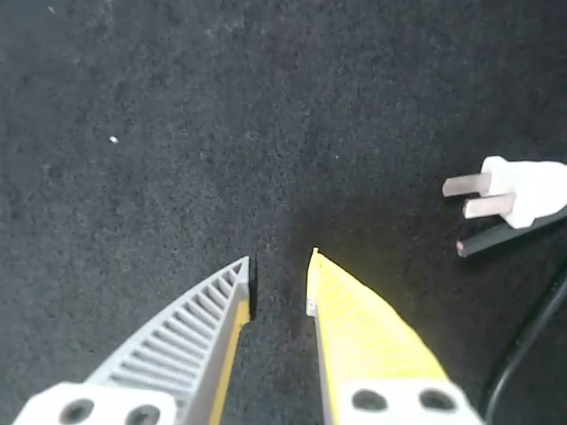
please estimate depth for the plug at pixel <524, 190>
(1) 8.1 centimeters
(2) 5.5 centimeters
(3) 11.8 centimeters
3
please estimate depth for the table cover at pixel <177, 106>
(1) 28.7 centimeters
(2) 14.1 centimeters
2
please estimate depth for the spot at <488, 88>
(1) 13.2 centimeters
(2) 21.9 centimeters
1
